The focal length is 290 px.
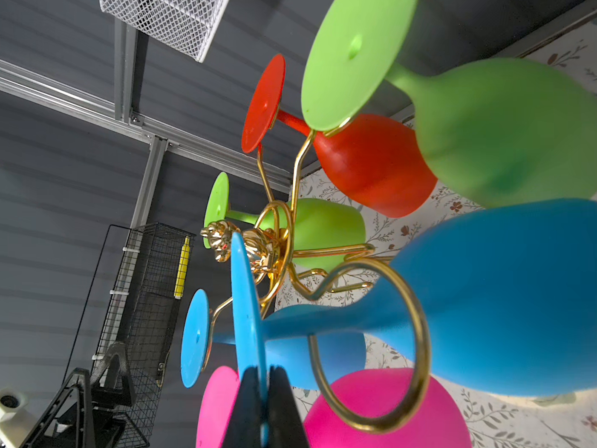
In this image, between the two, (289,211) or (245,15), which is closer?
(289,211)

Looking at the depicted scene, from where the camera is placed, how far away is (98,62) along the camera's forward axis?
1.653 feet

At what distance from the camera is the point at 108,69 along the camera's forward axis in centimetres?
52.1

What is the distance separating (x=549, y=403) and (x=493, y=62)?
29.6 centimetres

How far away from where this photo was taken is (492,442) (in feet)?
1.055

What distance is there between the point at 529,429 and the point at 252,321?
0.352m

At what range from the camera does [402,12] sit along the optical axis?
0.108 metres

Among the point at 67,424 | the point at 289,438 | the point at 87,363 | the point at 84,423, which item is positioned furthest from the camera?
the point at 87,363

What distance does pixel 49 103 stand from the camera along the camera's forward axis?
0.569 metres

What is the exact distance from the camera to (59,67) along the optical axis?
0.523m

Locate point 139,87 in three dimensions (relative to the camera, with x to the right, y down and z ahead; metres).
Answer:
(-0.333, -0.268, 0.560)

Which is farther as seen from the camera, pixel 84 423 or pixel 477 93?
pixel 84 423

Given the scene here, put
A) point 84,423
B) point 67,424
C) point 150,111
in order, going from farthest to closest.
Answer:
point 150,111, point 67,424, point 84,423

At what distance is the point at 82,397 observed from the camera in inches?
10.19

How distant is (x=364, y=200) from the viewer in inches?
11.25

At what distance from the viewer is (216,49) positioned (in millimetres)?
461

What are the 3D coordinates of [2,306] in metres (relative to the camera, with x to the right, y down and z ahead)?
(-0.572, 0.149, 0.490)

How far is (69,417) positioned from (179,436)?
42.6 centimetres

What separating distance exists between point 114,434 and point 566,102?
476 millimetres

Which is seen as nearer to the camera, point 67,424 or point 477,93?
point 477,93

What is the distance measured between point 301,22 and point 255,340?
17.42 inches

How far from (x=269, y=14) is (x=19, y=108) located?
0.576 meters

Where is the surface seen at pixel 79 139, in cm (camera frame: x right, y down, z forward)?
(-50.5, -18.2, 60.2)
